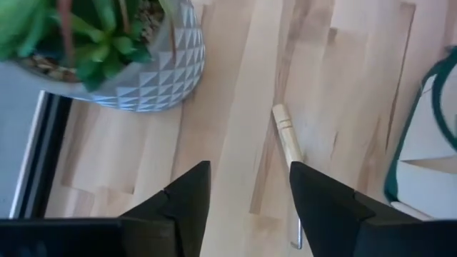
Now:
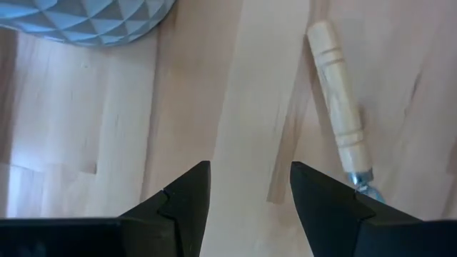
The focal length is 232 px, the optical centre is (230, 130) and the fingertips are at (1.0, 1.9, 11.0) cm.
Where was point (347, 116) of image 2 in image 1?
[294, 158]
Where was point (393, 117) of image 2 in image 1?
[324, 159]
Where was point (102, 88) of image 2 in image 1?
[143, 137]
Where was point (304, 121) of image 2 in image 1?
[271, 161]
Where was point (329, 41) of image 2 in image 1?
[284, 115]
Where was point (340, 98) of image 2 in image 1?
[291, 148]
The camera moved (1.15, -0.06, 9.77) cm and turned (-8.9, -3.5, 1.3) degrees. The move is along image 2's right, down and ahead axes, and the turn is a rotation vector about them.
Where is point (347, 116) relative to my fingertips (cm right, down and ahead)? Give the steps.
In image 1: (294, 158)
Lens distortion: small
Without the rotation = (294, 158) rotated by (8.9, 3.5, -1.3) degrees = (309, 120)
Disparity in x = 309 - 347 = -38 px
Pixels from centre = 309 - 230 = 79 px
Depth = (focal length × move right - pixels from centre × move ahead) / disparity = (232 × 1.15 - 79 × 9.77) / (-38) = (266.8 - 771.83) / (-38) = -505.03 / (-38) = 13.3 cm
Right of the camera = (x - centre x) × depth / focal length = (347 - 230) × 13.3 / 232 = 6.7 cm
Down from the camera = (y - centre y) × depth / focal length = (116 - 130) × 13.3 / 232 = -0.8 cm
From the fingertips = (right, down, depth) - fingertips = (6.7, -0.8, 13.3) - (1.0, 1.9, 11.0) = (5.7, -2.7, 2.3) cm
Would closing now pinch that exact spot? no
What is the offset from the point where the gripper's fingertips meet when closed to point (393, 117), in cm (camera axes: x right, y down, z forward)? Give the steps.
In image 1: (324, 159)
Lens distortion: small
Without the rotation = (324, 159) rotated by (8.9, 3.5, -1.3) degrees = (341, 121)
Disparity in x = 341 - 393 = -52 px
Pixels from centre = 341 - 230 = 111 px
Depth = (focal length × move right - pixels from centre × move ahead) / disparity = (232 × 1.15 - 111 × 9.77) / (-52) = (266.8 - 1084.47) / (-52) = -817.67 / (-52) = 15.7 cm
Right of the camera = (x - centre x) × depth / focal length = (393 - 230) × 15.7 / 232 = 11.0 cm
Down from the camera = (y - centre y) × depth / focal length = (117 - 130) × 15.7 / 232 = -0.9 cm
From the fingertips = (right, down, depth) - fingertips = (11.0, -0.9, 15.7) - (1.0, 1.9, 11.0) = (10.0, -2.8, 4.7) cm
Would closing now pinch that exact spot? no
